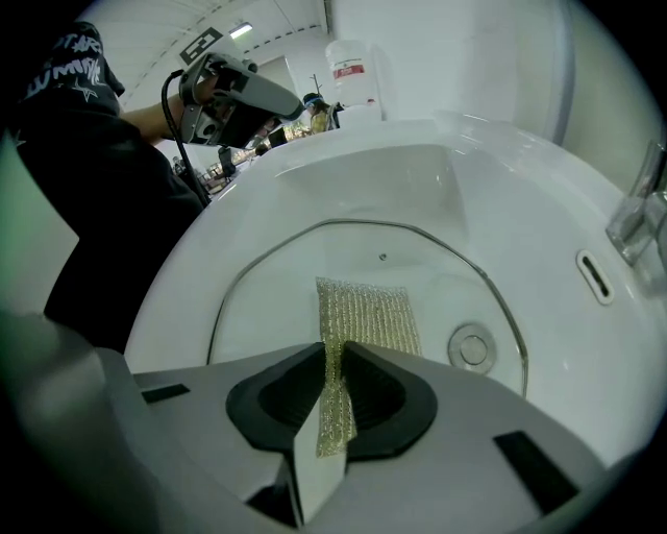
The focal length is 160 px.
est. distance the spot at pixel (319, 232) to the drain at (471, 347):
29.5 centimetres
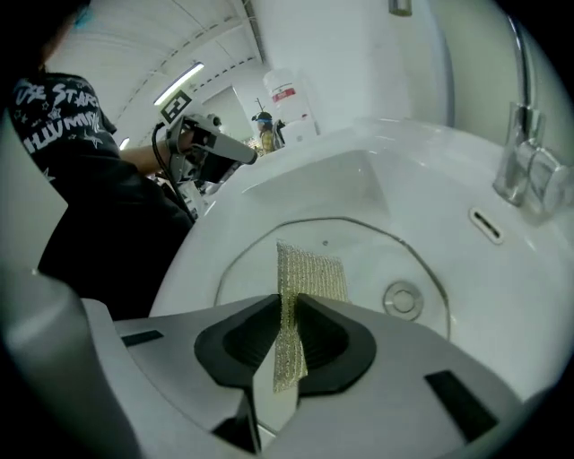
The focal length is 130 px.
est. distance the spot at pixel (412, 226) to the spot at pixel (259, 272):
30.7 centimetres
